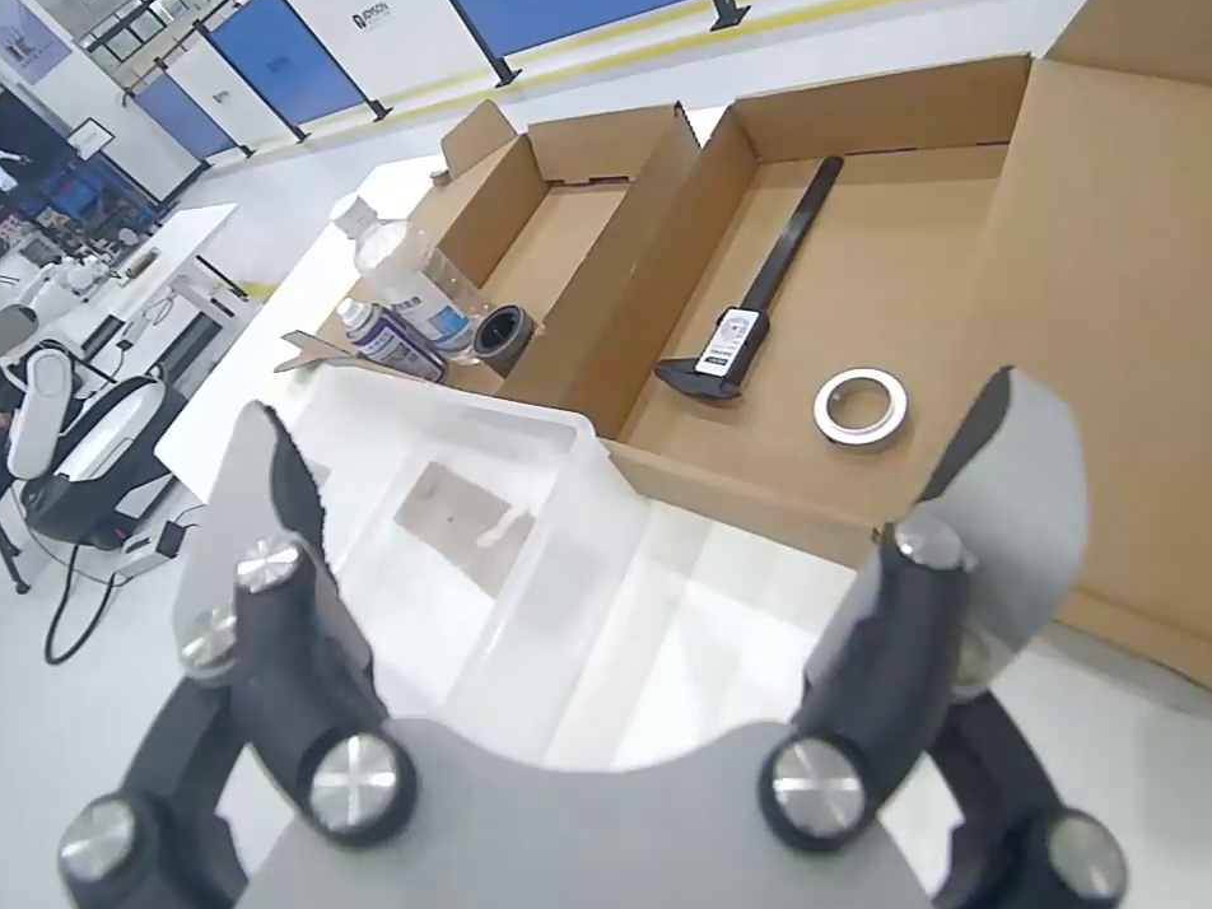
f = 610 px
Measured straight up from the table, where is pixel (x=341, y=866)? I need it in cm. 28.1 cm
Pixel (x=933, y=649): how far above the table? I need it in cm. 24.4 cm
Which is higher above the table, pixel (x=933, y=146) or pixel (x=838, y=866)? pixel (x=838, y=866)
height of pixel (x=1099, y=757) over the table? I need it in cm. 0.0 cm
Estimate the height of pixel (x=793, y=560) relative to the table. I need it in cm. 0.0 cm
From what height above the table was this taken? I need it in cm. 33.0 cm
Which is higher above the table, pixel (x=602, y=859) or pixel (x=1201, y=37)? pixel (x=602, y=859)
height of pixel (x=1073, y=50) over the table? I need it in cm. 8.0 cm
